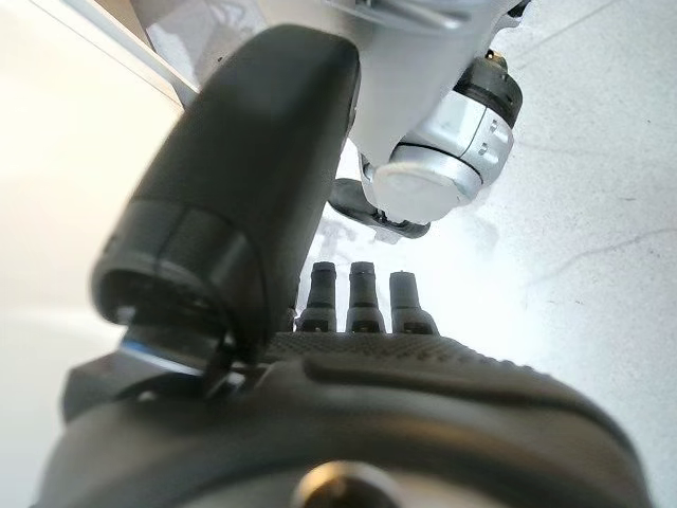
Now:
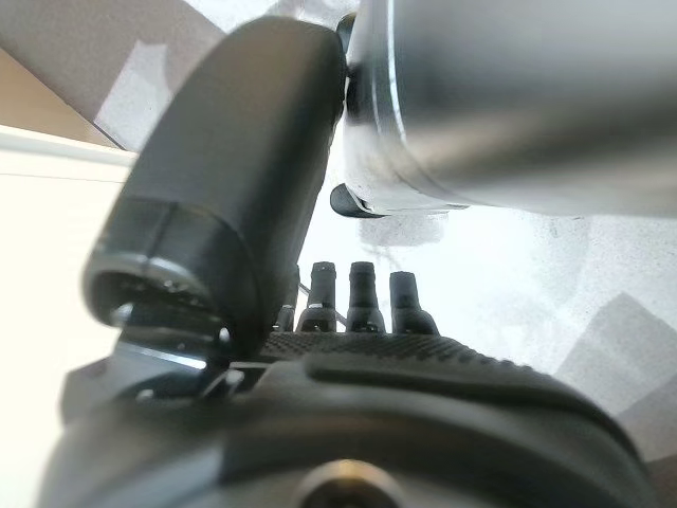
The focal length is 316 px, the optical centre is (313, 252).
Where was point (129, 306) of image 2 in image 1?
on the gripper
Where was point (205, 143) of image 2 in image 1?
moved
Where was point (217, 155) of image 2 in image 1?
moved
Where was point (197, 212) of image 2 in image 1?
moved
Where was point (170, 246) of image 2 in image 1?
moved
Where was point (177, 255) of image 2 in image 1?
moved
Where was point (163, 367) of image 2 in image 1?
moved
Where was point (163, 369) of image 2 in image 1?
moved
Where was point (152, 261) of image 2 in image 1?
moved
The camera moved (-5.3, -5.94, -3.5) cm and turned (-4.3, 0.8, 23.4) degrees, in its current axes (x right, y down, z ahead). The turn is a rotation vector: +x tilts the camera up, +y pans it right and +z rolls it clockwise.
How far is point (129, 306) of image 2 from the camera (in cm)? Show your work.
Same point in image 1: it moves with the camera, so can't triangulate
Estimated depth ≈ 5.7 cm
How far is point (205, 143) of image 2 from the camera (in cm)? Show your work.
Same point in image 1: it moved, so can't triangulate
Estimated depth ≈ 5.9 cm
